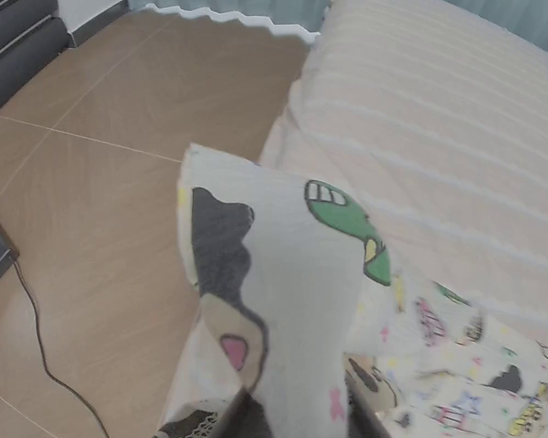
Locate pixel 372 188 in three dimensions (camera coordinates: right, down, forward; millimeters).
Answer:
(111, -34, 310)

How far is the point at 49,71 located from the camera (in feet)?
3.49

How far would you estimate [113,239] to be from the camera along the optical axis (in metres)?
0.70

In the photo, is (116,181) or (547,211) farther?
(116,181)

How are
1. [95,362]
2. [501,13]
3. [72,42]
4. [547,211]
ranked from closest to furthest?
[547,211], [95,362], [501,13], [72,42]

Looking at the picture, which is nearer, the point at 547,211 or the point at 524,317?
the point at 524,317

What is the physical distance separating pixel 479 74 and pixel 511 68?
201mm

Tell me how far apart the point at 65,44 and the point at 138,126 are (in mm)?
861

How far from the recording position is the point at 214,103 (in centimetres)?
98.7

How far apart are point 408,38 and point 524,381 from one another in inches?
25.91

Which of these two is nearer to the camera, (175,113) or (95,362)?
(95,362)

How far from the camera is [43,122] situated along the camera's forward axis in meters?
0.90

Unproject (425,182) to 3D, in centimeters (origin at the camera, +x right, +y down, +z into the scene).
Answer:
(18.6, -4.4, 32.0)

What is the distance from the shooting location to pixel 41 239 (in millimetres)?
683

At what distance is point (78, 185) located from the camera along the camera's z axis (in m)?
0.77

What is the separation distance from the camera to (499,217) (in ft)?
0.99

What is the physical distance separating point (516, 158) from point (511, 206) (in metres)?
0.12

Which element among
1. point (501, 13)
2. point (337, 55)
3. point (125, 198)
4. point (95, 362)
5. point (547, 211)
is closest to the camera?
point (547, 211)

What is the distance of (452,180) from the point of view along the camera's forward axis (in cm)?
32.4

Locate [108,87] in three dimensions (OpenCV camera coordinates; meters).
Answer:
(-0.678, -0.522, 1.007)

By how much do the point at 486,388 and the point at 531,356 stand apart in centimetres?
8.5

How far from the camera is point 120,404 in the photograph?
20.71 inches

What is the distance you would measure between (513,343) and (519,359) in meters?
0.02
